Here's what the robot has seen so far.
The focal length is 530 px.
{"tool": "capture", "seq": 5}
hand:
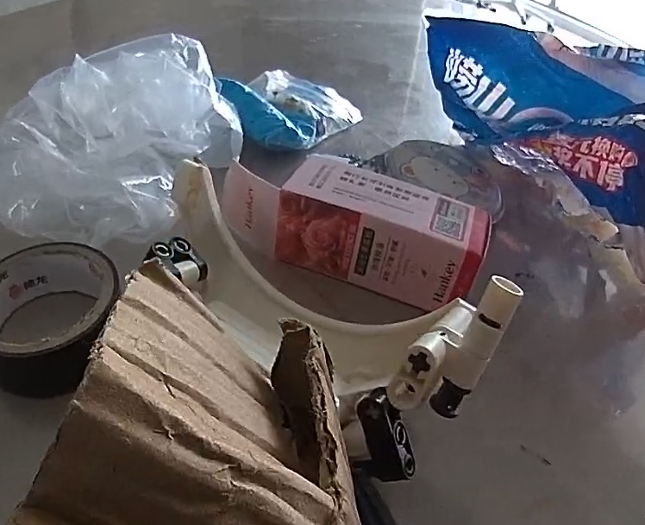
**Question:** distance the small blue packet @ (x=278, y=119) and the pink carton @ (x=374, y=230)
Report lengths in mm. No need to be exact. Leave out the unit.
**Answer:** 94

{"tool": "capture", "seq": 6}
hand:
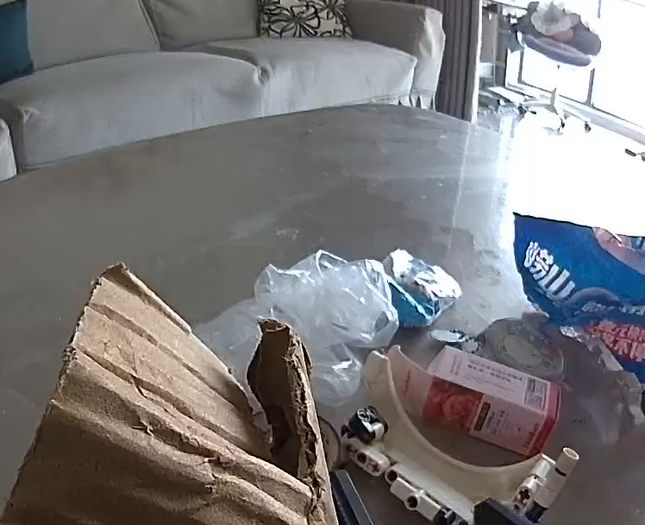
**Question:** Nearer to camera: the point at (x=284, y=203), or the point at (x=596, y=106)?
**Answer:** point at (x=284, y=203)

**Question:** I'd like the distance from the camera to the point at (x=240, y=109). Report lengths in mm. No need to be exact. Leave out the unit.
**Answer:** 1477

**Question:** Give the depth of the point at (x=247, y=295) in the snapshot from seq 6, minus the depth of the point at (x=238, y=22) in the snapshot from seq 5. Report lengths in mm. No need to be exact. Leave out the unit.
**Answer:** -86

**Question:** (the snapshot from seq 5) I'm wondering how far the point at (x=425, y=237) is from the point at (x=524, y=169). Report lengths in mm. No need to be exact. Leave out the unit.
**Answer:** 94

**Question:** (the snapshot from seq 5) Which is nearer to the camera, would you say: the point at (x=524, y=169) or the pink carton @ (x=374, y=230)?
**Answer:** pink carton @ (x=374, y=230)

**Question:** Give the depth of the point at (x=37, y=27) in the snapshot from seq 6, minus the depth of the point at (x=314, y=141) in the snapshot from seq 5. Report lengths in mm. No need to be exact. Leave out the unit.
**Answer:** 1221

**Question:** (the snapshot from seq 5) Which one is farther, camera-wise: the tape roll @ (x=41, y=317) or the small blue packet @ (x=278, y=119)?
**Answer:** small blue packet

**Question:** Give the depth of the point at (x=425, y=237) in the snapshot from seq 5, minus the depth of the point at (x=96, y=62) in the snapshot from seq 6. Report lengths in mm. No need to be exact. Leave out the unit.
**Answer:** -1286

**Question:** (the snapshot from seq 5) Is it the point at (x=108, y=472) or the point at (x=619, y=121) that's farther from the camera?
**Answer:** point at (x=619, y=121)

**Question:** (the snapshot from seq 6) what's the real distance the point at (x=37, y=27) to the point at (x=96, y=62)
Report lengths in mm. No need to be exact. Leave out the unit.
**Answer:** 306

